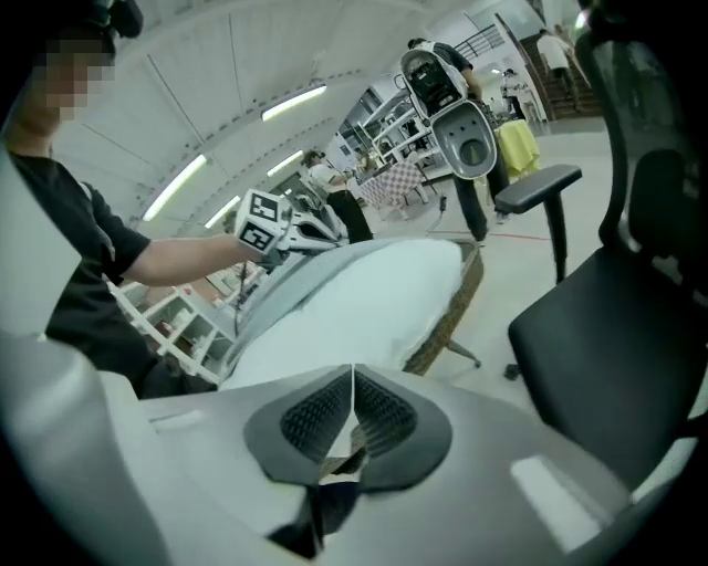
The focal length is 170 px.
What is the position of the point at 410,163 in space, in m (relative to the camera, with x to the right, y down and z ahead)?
(0.849, -1.778, 2.082)

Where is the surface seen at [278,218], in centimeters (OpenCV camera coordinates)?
(-13.0, -11.2, 26.2)

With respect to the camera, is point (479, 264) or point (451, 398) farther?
point (479, 264)

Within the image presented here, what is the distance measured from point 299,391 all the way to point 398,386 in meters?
0.050

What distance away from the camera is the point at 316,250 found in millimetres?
324

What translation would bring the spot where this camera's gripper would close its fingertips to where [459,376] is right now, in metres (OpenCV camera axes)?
(0.511, 0.392, 0.545)

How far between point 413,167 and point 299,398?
2858 mm

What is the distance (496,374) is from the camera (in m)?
0.551

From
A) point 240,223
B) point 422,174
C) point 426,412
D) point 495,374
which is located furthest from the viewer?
point 422,174

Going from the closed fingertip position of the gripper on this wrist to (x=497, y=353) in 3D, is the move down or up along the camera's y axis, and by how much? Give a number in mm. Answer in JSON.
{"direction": "down", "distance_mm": 279}

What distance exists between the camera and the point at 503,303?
0.742 m

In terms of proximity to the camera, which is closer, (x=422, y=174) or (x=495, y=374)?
(x=495, y=374)

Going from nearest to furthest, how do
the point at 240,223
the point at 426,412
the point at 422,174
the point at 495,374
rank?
the point at 426,412 < the point at 240,223 < the point at 495,374 < the point at 422,174

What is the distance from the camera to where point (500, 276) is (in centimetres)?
85.6

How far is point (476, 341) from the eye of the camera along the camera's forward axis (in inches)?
28.35

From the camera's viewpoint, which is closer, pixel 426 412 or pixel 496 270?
pixel 426 412

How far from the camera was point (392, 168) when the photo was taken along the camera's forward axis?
2035mm

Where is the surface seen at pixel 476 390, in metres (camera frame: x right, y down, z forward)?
(0.541, 0.476, 0.559)

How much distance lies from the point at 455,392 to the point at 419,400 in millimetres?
19

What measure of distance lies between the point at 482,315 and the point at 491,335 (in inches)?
5.39

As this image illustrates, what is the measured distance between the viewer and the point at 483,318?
30.27 inches

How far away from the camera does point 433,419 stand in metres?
0.051

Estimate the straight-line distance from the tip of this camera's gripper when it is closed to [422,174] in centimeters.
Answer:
292.8

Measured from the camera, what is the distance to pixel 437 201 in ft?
7.248

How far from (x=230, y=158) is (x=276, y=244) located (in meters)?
3.975

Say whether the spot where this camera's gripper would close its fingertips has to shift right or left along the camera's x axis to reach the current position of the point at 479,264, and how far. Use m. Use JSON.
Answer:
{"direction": "right", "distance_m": 0.256}

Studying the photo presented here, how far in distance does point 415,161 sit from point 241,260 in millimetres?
2870
